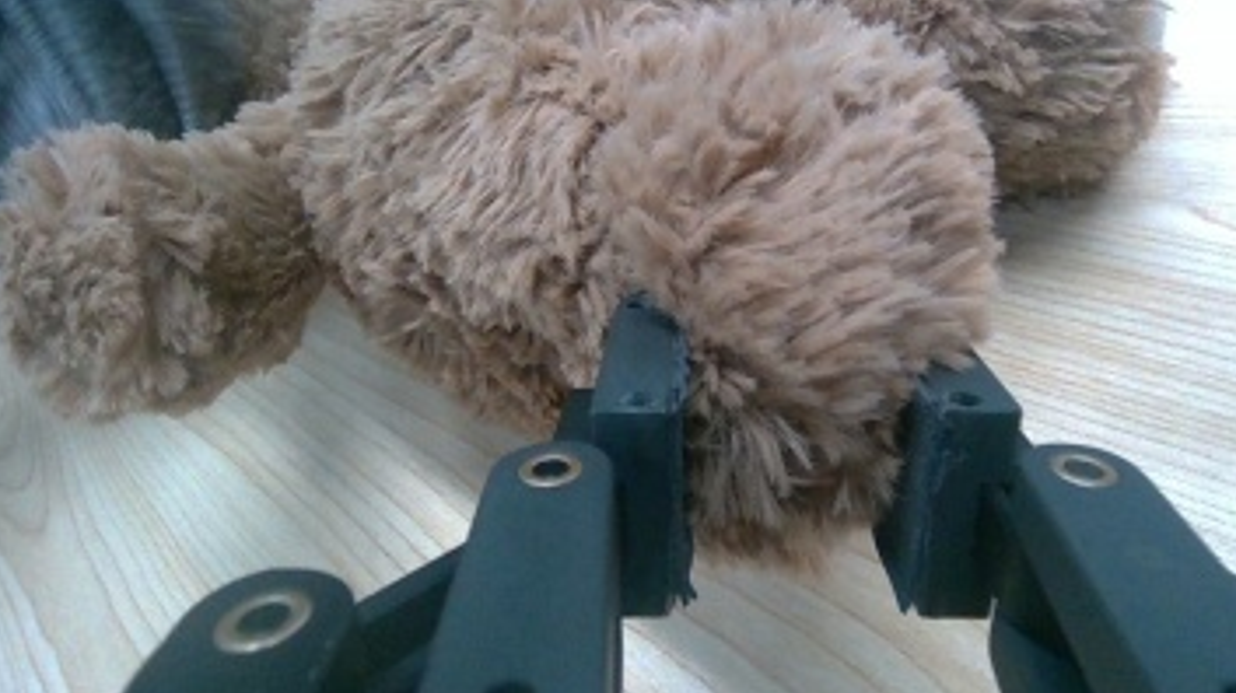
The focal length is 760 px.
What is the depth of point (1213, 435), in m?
0.14
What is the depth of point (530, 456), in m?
0.07
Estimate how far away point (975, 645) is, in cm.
13.5
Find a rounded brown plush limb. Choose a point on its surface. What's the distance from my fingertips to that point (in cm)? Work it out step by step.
Where the fingertips would meet: pixel (765, 362), depth ≈ 11.2 cm
Rounded brown plush limb: pixel (152, 292), depth ≈ 15.2 cm
Forward = object depth − fingertip depth = 15.2 − 11.2 = 4.0 cm
Right of the fingertips ≈ -12.0 cm
Down from the fingertips ≈ -1.1 cm
Total distance = √(forward² + right² + down²) = √(4.0² + (-12.0)² + (-1.1)²) = 12.7 cm
